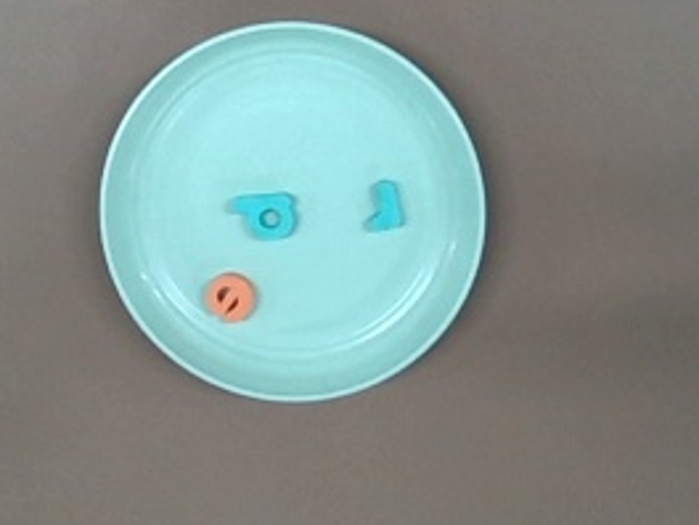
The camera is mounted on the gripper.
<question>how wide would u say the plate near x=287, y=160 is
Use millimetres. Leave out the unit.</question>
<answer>198</answer>
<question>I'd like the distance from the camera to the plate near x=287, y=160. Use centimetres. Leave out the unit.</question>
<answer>54</answer>
